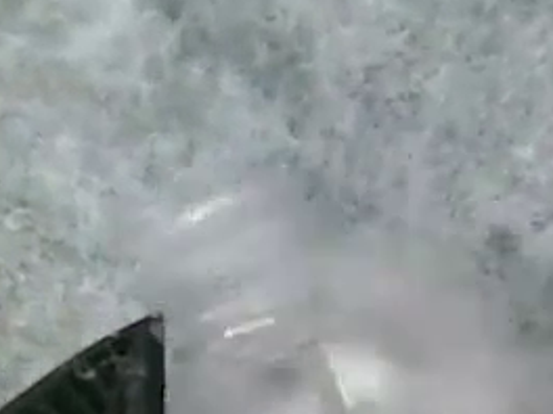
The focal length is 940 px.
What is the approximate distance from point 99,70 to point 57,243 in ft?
0.096

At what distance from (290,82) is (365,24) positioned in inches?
0.50

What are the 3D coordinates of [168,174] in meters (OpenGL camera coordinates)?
(-0.015, 0.005, -0.134)

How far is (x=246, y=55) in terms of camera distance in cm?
12.4

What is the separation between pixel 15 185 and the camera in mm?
138

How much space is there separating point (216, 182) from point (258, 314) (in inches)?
0.89

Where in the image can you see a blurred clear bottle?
[325,408]

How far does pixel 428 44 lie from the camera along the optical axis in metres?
0.121

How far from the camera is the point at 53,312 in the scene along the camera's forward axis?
0.483ft

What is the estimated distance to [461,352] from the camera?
141 mm

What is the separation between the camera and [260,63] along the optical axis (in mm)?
124

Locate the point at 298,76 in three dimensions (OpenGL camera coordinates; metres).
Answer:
(0.003, 0.017, -0.125)

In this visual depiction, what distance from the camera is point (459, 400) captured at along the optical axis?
145 millimetres

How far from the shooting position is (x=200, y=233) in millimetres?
138

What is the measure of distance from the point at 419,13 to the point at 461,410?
63 mm
